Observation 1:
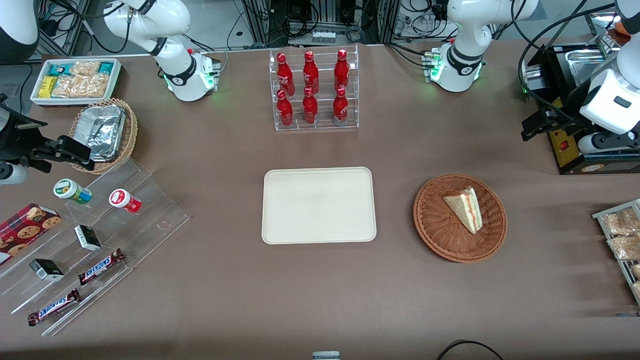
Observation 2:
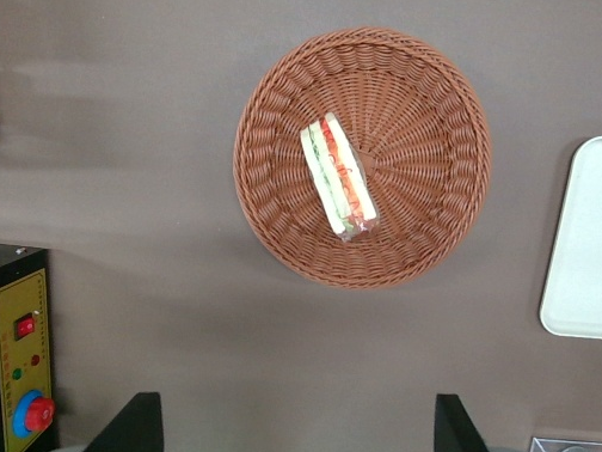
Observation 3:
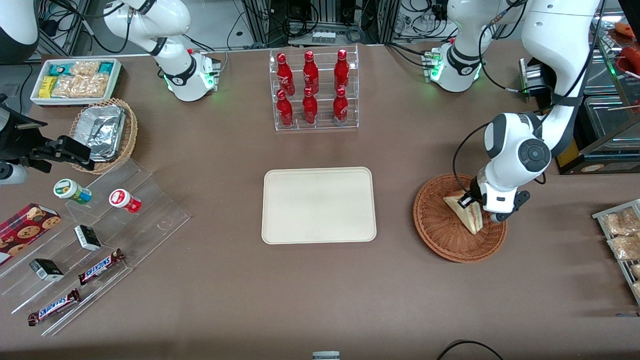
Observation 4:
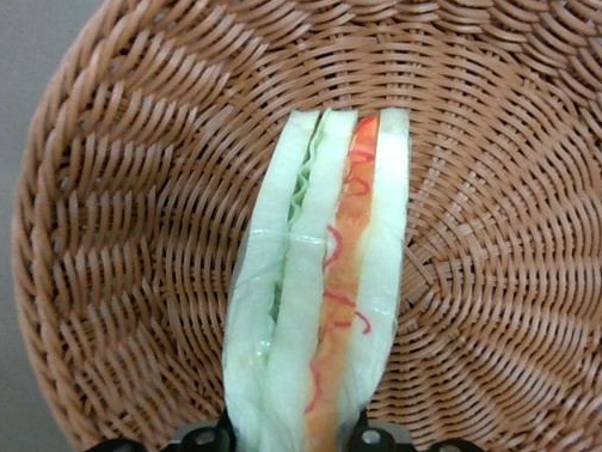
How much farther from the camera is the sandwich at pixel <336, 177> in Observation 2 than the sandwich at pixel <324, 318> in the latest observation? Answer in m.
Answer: 0.360 m
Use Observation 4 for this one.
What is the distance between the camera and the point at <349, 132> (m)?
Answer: approx. 0.167 m
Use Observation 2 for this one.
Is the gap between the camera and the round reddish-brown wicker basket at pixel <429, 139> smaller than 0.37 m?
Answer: no
